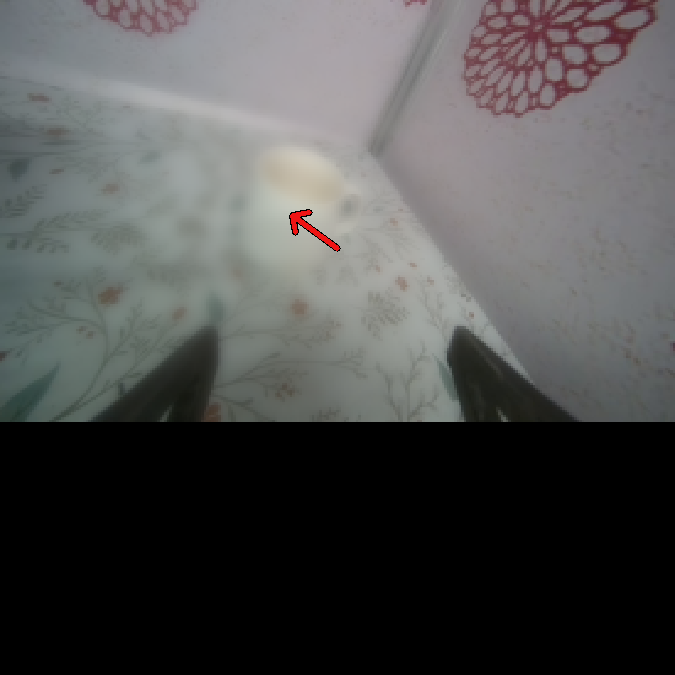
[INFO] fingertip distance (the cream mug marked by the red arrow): 10.3 cm.
